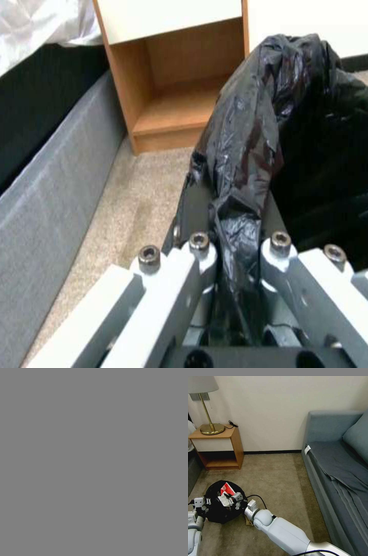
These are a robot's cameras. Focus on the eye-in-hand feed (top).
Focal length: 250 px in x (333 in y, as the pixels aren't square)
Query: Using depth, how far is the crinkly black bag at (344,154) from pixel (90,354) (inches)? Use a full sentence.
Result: From the crinkly black bag at (344,154) to pixel (90,354) it is 7.5 in.
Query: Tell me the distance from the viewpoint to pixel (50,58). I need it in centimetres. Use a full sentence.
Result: In camera coordinates, pixel (50,58) has a depth of 62.6 cm.
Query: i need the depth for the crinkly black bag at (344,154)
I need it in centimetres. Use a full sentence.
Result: The crinkly black bag at (344,154) appears at a camera distance of 18.0 cm.
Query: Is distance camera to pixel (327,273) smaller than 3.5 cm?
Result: No
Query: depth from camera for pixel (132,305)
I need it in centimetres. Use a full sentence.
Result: In this image, the depth of pixel (132,305) is roughly 8.2 cm.
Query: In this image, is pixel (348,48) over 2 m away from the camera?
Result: No
